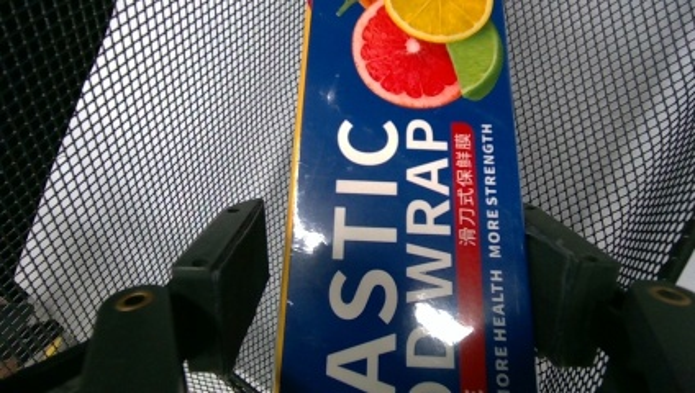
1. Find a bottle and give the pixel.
no bottle in this image
